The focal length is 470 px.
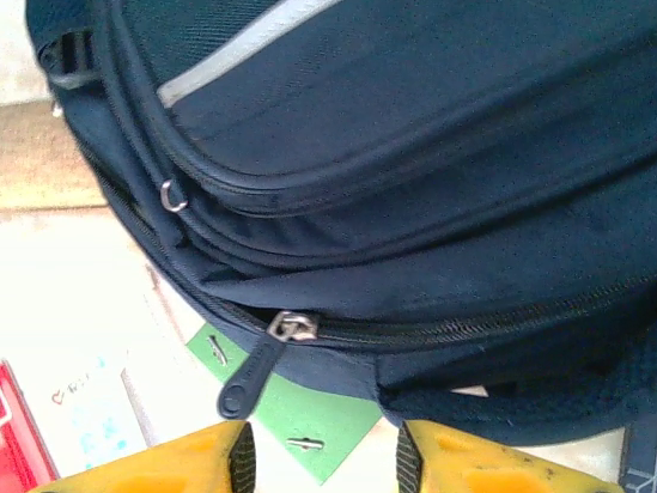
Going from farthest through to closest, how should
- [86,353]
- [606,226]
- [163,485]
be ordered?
1. [86,353]
2. [606,226]
3. [163,485]

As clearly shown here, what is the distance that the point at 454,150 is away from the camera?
0.156 m

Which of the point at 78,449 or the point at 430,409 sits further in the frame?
the point at 78,449

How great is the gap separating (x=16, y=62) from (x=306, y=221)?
0.279 metres

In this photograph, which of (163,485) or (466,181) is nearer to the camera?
(163,485)

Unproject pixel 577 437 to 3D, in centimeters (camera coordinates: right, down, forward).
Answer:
(7.8, 6.0, 14.4)

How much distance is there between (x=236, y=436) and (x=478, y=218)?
0.105 metres

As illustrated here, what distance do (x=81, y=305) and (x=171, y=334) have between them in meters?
0.060

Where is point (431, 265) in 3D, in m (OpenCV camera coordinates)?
(0.032, 0.006, 0.146)

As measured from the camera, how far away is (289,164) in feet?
0.525

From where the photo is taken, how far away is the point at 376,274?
0.490 feet

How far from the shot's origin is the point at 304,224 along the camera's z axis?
0.170 meters

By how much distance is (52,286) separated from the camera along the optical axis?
0.270 metres

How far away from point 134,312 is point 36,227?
9.1 cm

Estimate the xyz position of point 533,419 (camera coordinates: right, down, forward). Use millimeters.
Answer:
(64, 54, 145)

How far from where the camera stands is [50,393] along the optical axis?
25.0 centimetres

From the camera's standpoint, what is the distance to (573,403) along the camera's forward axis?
144 mm

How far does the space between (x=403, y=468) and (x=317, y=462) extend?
121 mm

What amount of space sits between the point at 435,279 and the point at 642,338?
0.074 meters

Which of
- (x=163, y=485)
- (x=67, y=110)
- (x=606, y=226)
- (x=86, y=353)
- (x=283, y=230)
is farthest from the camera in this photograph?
(x=86, y=353)

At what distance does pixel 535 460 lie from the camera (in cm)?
7.2

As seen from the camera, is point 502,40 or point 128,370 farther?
point 128,370

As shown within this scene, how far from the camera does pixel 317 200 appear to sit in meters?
0.165
